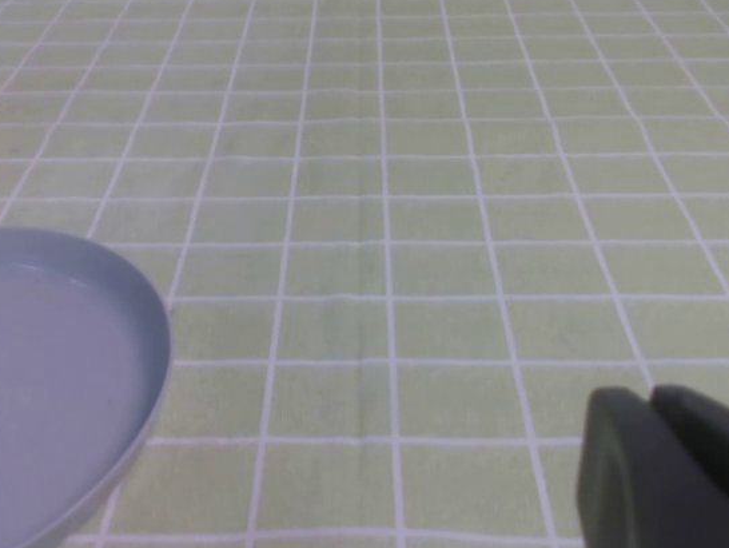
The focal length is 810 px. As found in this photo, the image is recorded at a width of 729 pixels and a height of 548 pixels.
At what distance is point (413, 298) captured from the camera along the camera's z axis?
35.4 cm

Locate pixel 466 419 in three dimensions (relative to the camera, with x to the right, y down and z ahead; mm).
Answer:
(38, 54, 301)

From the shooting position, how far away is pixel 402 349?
330 mm

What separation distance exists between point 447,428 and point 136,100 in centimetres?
30.7

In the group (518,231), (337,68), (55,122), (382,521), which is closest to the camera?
(382,521)

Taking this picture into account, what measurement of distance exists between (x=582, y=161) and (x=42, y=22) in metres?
0.398

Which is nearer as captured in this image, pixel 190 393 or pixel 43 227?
pixel 190 393

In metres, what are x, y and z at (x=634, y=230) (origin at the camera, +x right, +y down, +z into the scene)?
(0.128, -0.020, 0.393)

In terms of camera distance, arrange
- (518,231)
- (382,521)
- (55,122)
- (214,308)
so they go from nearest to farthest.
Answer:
1. (382,521)
2. (214,308)
3. (518,231)
4. (55,122)

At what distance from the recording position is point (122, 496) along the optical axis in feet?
0.898

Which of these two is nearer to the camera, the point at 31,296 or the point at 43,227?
the point at 31,296

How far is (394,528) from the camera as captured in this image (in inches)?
10.40

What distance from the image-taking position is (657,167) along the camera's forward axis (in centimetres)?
43.6

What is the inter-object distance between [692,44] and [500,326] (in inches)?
12.53

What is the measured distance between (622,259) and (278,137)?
0.202 m

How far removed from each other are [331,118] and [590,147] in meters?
0.147

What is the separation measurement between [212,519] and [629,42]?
0.438m

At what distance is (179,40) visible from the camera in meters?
0.563

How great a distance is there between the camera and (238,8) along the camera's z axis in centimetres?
60.6

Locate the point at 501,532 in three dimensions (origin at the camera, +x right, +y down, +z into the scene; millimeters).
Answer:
(44, 84, 263)

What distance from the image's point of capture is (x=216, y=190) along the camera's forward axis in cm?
42.0

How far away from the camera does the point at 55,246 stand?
14.31 inches

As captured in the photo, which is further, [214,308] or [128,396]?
[214,308]
